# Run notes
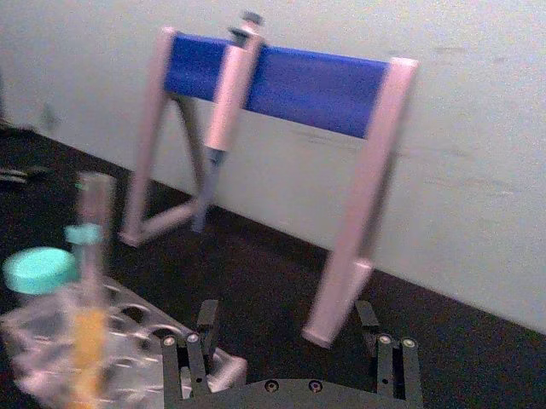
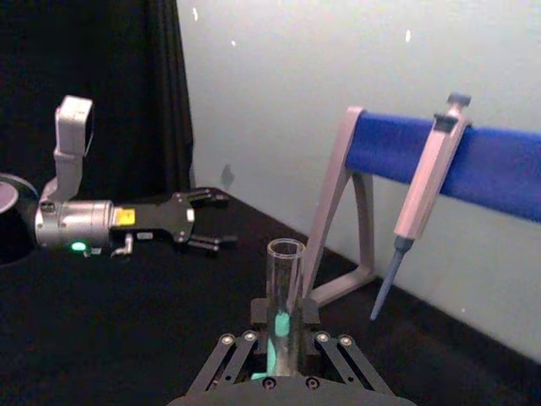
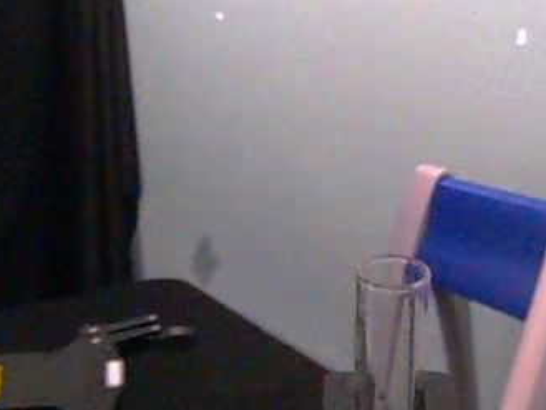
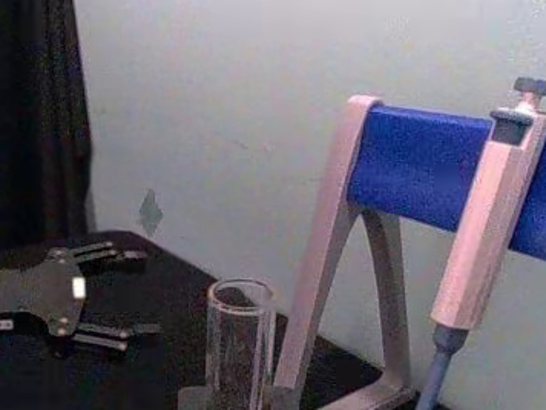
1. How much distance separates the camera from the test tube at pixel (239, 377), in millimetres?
138
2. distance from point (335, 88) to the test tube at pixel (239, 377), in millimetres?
483
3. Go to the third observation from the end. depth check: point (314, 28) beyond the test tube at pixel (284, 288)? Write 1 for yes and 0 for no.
1
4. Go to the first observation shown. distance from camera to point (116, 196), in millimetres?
576
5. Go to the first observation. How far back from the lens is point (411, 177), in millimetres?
416
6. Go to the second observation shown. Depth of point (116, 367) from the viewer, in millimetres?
359
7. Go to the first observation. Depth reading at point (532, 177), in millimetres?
355
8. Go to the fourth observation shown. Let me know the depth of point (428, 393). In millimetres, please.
353
